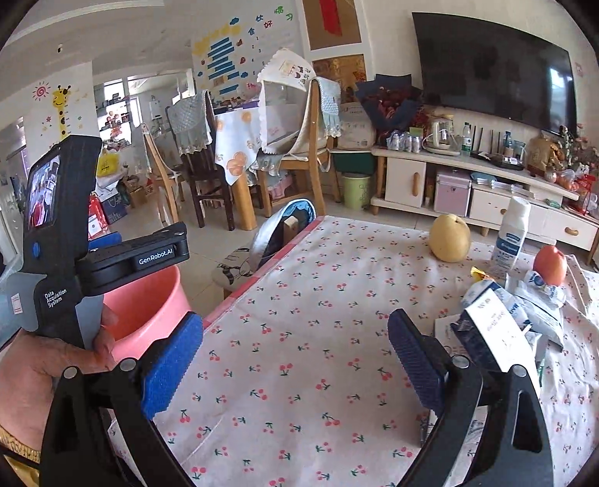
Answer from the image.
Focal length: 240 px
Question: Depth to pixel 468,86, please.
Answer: That's 964 millimetres.

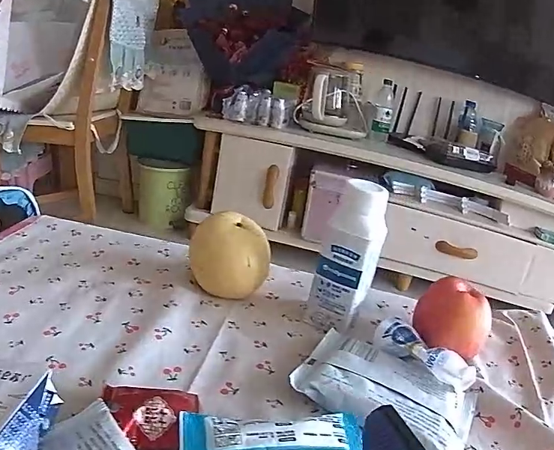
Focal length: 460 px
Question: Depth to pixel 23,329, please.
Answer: That's 333 millimetres.

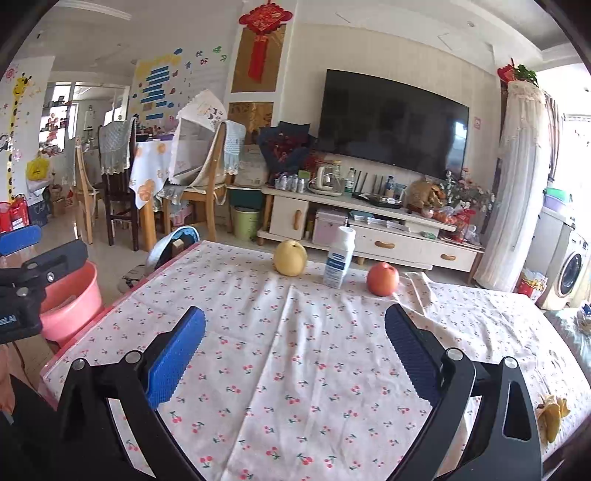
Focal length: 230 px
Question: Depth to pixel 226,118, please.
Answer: That's 1328 millimetres.

